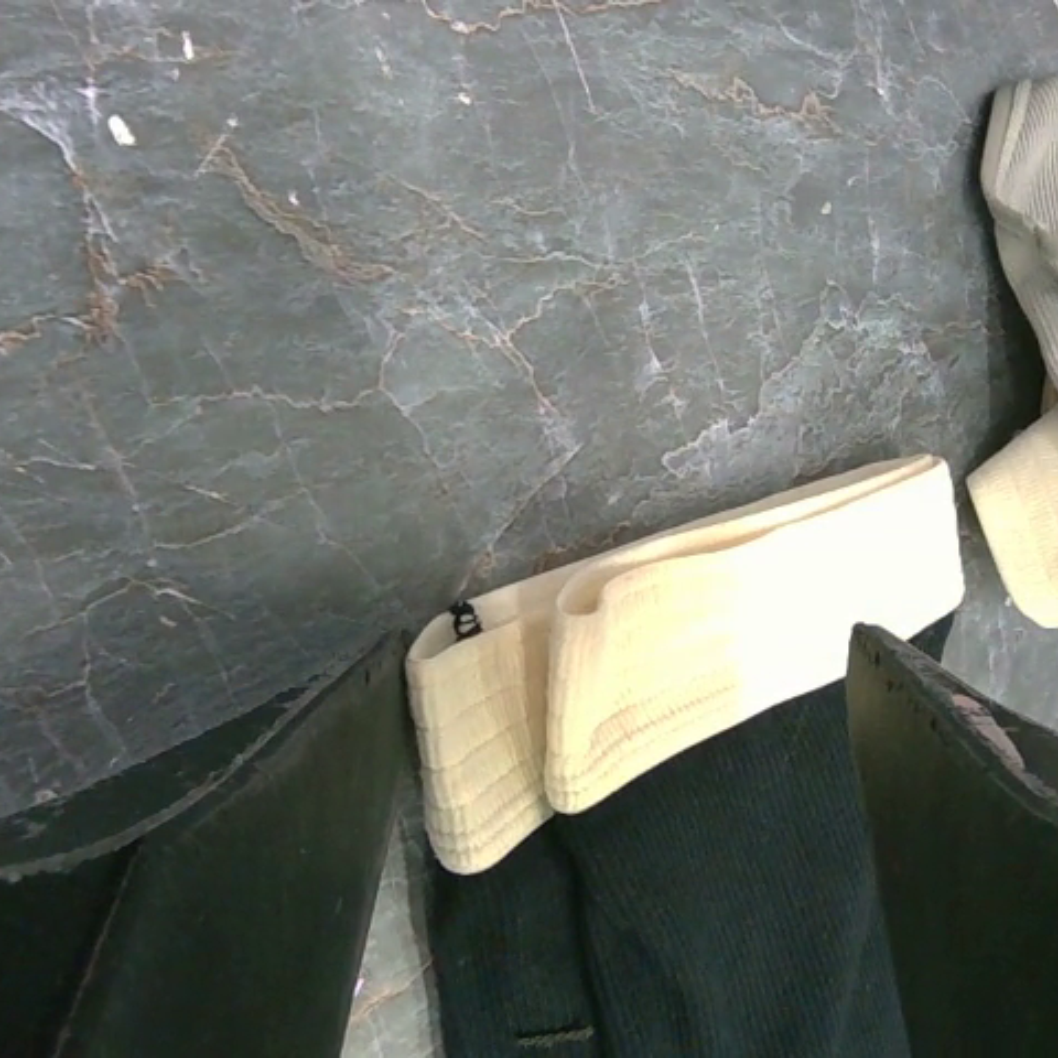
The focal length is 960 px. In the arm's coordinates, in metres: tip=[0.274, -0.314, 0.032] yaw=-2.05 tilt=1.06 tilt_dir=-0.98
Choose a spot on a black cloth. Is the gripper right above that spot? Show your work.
Black cloth: at (668, 931)
Going straight down, the gripper lands at: (592, 646)
Offset right in the picture ≈ 0.019 m
Offset up in the picture ≈ -0.054 m
Picture right, in the arm's axes = (cos(yaw), sin(yaw)) = (cos(-2.05), sin(-2.05)) = (-0.461, -0.887)
Picture up, in the arm's axes = (-sin(yaw), cos(yaw)) = (0.887, -0.461)
Move = offset right × picture right + offset up × picture up = 0.019 × (-0.461, -0.887) + (-0.054) × (0.887, -0.461) = (-0.057, 0.008) m
Target = tip + move = (0.274, -0.314) + (-0.057, 0.008) = (0.217, -0.306) m
Distance to move = √((-0.057)² + 0.008²) = 0.058 m
Lined up (within 0.02 m)? 0.058 ≥ 0.02, so no
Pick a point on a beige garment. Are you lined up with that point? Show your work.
Beige garment: at (675, 633)
Going straight down, the gripper lands at: (592, 646)
Offset right in the picture ≈ 0.020 m
Offset up in the picture ≈ 0.000 m
Picture right, in the arm's axes = (cos(yaw), sin(yaw)) = (cos(-2.05), sin(-2.05)) = (-0.461, -0.887)
Picture up, in the arm's axes = (-sin(yaw), cos(yaw)) = (0.887, -0.461)
Move = offset right × picture right + offset up × picture up = 0.020 × (-0.461, -0.887) + 0.000 × (0.887, -0.461) = (-0.009, -0.018) m
Target = tip + move = (0.274, -0.314) + (-0.009, -0.018) = (0.265, -0.332) m
Distance to move = √((-0.009)² + (-0.018)²) = 0.02012 m
Lined up (within 0.02 m)? 0.02012 ≥ 0.02, so no
